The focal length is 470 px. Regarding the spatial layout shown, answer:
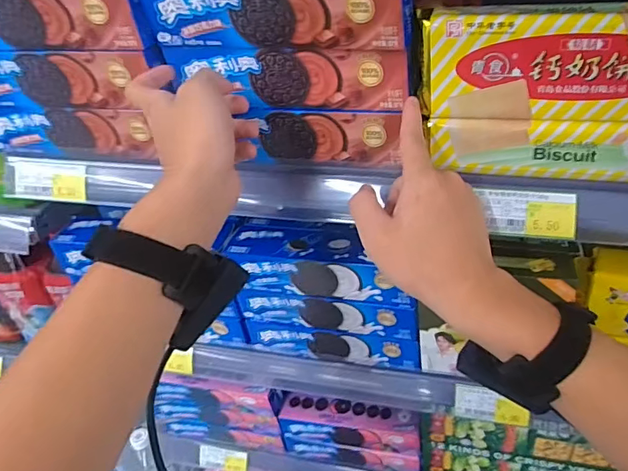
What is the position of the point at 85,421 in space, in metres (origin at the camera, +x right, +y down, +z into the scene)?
(-0.114, 0.094, 0.282)

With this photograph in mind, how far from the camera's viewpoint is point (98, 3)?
0.391 meters

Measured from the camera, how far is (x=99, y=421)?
0.289 m

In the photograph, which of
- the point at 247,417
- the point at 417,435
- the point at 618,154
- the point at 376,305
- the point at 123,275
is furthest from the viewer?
the point at 247,417

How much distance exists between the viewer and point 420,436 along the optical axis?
704mm

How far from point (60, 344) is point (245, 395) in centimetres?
49.3

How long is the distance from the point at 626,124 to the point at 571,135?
0.040 meters

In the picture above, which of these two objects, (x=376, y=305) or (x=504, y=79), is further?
(x=376, y=305)

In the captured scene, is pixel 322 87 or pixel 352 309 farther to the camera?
pixel 352 309

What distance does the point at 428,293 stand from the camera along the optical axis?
320 mm

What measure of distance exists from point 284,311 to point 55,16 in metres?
0.362

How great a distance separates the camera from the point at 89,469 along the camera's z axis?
28.9cm

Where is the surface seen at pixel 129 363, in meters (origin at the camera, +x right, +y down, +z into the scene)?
(-0.101, 0.071, 0.302)

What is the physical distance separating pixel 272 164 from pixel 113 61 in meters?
0.158

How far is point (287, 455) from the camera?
827mm

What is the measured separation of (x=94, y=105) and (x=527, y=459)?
693 mm

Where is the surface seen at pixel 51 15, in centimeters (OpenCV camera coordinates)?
(-21.0, -18.3, 41.0)

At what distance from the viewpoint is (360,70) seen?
0.368 meters

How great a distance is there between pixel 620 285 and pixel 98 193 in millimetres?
527

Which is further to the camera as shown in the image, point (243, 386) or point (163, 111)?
point (243, 386)

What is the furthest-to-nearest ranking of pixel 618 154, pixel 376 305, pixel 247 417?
pixel 247 417
pixel 376 305
pixel 618 154

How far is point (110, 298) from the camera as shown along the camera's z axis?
28.9cm

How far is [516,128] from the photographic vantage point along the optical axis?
0.350 m
